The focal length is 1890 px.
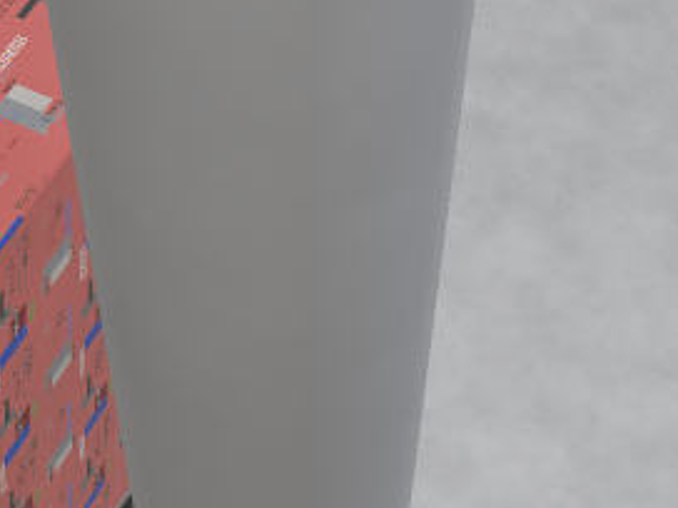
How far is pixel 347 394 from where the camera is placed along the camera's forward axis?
401 mm

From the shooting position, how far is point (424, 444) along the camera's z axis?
1827 mm

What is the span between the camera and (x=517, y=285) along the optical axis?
6.449 feet

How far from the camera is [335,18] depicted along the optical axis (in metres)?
0.293

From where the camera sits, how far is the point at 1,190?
522mm
